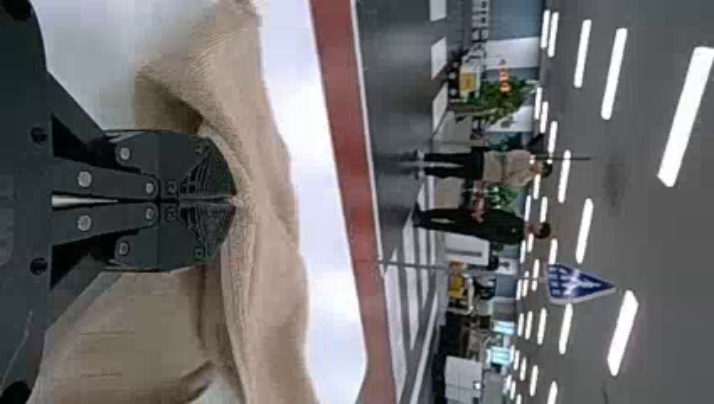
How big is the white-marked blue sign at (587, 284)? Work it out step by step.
Actual size: about 47.0 cm
Edge pixels: (549, 284), (610, 284)
Size in pixels = 610 - 549 = 61 px
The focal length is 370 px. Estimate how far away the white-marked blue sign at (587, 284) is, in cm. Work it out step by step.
Distance from the camera = focal length * actual size / size in pixels = 370 * 47.0 / 61 = 285.1 cm
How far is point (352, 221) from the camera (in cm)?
302.8
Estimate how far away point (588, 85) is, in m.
6.788
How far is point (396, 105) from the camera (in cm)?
421.3
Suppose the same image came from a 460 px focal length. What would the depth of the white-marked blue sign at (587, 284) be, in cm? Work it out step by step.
Distance from the camera = focal length * actual size / size in pixels = 460 * 47.0 / 61 = 354.4 cm
